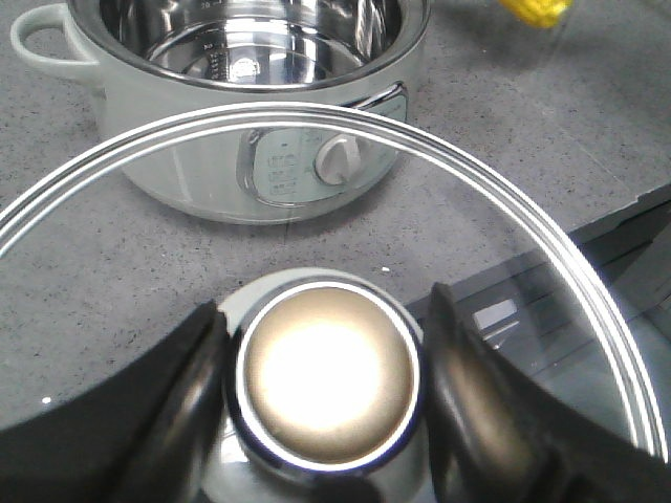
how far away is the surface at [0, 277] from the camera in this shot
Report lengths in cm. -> 34.3 cm.
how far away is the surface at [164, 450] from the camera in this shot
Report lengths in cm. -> 7.9 cm.
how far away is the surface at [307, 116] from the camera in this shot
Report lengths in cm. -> 22.9 cm.
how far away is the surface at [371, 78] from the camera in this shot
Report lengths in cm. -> 30.5 cm.
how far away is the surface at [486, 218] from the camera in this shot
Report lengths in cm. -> 41.9 cm.
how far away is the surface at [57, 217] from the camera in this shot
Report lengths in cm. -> 37.8 cm.
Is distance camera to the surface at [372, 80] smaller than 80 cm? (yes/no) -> Yes.
